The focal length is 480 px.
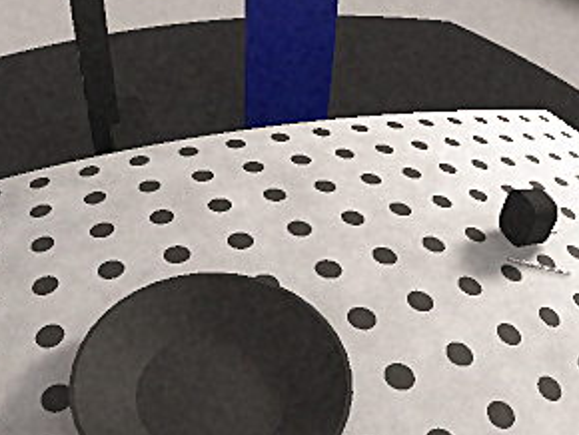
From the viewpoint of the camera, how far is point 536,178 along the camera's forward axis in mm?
500

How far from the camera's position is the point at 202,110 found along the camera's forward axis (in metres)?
2.672

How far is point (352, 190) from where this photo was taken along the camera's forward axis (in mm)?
428

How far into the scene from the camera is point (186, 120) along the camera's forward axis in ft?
8.385

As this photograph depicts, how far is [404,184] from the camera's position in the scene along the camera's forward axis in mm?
447

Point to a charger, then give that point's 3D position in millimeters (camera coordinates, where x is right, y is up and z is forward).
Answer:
(528, 216), at (199, 8, 369)

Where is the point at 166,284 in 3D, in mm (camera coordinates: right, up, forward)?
(-74, -40, 281)

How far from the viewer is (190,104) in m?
2.736

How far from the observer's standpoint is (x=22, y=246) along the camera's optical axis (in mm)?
333

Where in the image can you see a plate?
[210, 390]

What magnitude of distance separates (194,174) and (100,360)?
0.223 meters

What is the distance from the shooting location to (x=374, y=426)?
0.243 metres

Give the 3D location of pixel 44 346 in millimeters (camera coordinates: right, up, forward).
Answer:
(-150, -77, 260)

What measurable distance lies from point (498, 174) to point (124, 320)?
1.348ft
